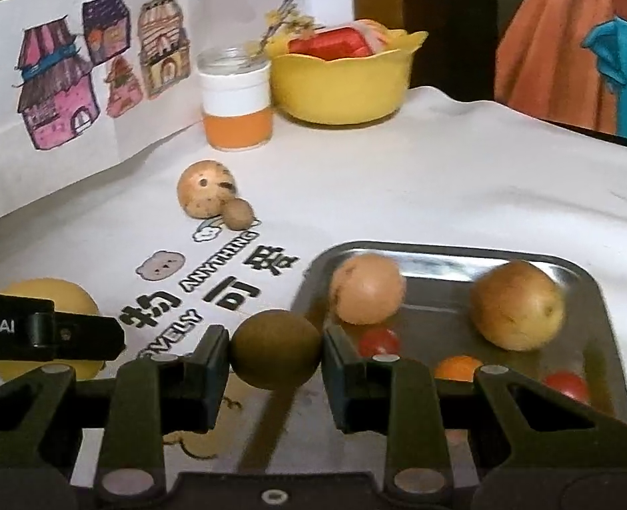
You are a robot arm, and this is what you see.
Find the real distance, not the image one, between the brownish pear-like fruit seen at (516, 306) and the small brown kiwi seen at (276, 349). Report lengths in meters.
Roughly 0.177 m
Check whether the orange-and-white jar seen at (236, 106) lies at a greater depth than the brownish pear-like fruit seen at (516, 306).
Yep
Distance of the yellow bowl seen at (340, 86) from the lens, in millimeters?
Roughly 539 mm
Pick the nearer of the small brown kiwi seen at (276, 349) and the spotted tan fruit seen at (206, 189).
The small brown kiwi
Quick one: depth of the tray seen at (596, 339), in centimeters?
Roughly 27.1 cm
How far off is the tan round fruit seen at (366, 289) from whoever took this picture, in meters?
Roughly 0.303 m
